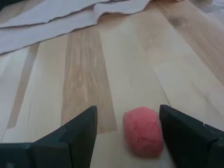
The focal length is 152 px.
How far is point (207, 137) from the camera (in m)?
0.06
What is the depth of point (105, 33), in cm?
19.9
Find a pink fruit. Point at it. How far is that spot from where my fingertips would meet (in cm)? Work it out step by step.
Where the fingertips would meet: pixel (129, 110), depth ~ 10.9 cm
Pink fruit: pixel (143, 130), depth ~ 9.4 cm
Ahead = object depth - fingertip depth = 9.4 - 10.9 = -1.5 cm
Right of the fingertips ~ 0.7 cm
Down from the fingertips ~ 1.0 cm
Distance = sqrt(ahead**2 + right**2 + down**2) = sqrt((-1.5)**2 + 0.7**2 + 1.0**2) = 1.9 cm
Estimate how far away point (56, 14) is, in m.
0.26
